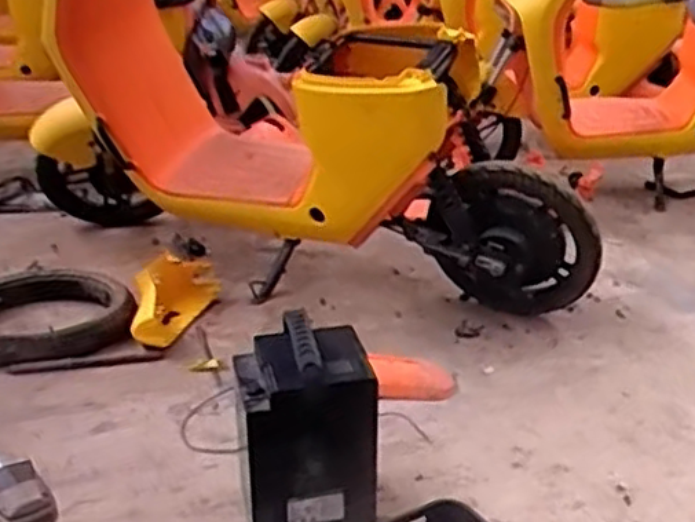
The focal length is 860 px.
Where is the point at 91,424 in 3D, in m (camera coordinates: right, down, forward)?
(-0.440, 0.282, 1.489)

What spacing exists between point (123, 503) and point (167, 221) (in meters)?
1.042

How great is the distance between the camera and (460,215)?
72.23 inches

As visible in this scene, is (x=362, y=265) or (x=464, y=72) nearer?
(x=464, y=72)

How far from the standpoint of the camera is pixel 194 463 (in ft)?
4.528

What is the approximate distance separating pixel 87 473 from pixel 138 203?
3.171ft

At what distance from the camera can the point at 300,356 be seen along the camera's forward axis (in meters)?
1.157

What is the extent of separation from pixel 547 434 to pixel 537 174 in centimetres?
54.6

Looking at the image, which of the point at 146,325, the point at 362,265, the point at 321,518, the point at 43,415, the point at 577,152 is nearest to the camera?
the point at 321,518

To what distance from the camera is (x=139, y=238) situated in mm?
2206

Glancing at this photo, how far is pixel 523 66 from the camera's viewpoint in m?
2.701

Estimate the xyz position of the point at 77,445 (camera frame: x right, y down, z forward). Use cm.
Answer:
(-44.2, 30.3, 141.9)

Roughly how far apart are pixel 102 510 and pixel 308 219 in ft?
2.619

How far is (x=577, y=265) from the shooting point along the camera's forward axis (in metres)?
1.871

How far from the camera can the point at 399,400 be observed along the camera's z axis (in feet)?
5.138

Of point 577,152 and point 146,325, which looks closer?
point 146,325

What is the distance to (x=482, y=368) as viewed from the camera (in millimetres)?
1730

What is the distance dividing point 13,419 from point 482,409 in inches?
32.81

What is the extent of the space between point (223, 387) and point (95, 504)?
354mm

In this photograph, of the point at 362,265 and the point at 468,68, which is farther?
the point at 362,265

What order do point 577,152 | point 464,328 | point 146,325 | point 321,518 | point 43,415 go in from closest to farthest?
point 321,518 < point 43,415 < point 146,325 < point 464,328 < point 577,152

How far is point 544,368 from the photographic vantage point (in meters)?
1.754

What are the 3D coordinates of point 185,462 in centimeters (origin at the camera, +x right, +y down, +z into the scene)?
(-26.1, 32.3, 138.2)
